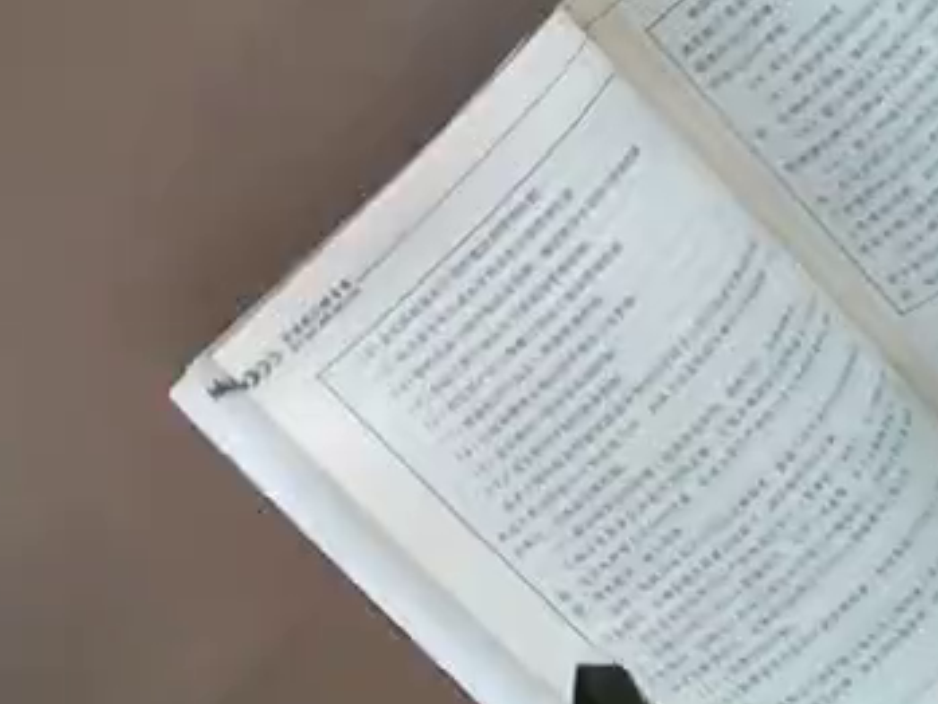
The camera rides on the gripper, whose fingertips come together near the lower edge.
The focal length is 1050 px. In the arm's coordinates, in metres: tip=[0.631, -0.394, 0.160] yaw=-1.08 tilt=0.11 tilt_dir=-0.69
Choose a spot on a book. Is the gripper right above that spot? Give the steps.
Book: pixel (727, 380)
Where the gripper would land: (254, 462)
Offset right in the image ≈ 0.131 m
Offset up in the image ≈ 0.026 m
Image right, in the arm's axes = (cos(yaw), sin(yaw)) = (cos(-1.08), sin(-1.08)) = (0.471, -0.882)
Image up, in the arm's axes = (-sin(yaw), cos(yaw)) = (0.882, 0.471)
Move = offset right × image right + offset up × image up = 0.131 × (0.471, -0.882) + 0.026 × (0.882, 0.471) = (0.085, -0.103) m
Goal = tip + move = (0.631, -0.394) + (0.085, -0.103) = (0.716, -0.497) m
Distance to move = √(0.085² + (-0.103)²) = 0.134 m
Lined up (within 0.02 m)? 0.134 ≥ 0.02, so no
